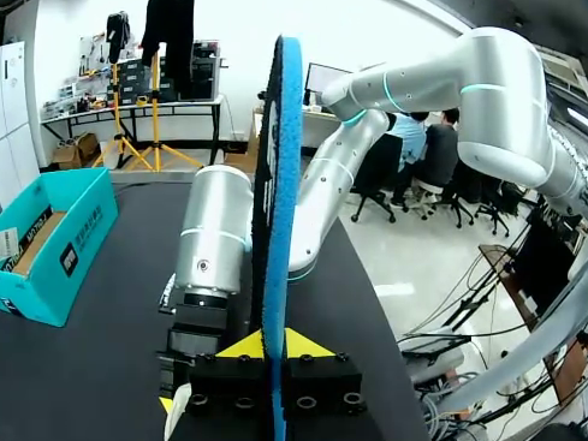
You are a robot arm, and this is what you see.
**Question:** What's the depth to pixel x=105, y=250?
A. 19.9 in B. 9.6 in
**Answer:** A. 19.9 in

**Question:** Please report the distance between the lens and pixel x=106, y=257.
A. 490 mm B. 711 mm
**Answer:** A. 490 mm

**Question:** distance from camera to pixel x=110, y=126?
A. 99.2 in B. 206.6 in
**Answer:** A. 99.2 in

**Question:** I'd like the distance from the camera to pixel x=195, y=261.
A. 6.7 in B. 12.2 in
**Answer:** B. 12.2 in

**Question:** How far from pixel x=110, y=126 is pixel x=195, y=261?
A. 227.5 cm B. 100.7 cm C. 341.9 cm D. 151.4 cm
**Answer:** C. 341.9 cm

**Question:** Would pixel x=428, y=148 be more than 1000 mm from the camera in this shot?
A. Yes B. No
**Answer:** A. Yes

